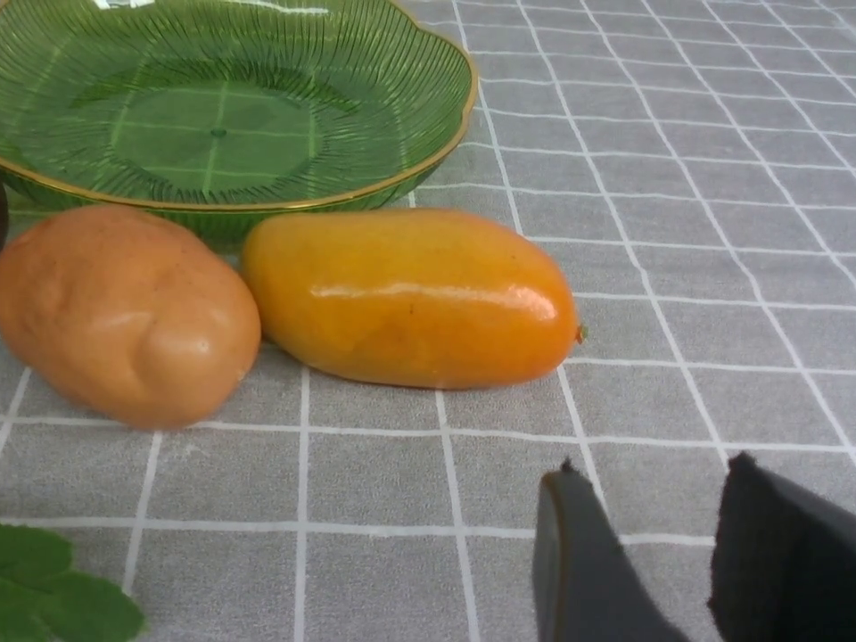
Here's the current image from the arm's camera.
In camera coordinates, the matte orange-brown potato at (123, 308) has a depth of 23.5 centimetres.
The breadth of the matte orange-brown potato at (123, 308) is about 8.6 centimetres.
